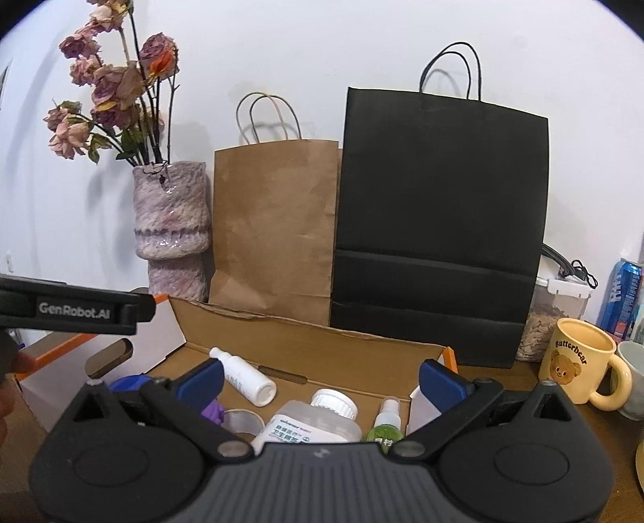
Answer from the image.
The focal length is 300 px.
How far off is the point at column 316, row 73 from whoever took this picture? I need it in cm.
37.6 centimeters

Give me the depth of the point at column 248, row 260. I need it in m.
0.431 meters

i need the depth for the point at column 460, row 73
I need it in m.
0.328 meters

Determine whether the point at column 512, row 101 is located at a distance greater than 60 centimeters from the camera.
no

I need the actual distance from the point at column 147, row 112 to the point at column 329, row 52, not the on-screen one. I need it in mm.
298 millimeters

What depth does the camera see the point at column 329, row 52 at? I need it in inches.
14.1 inches

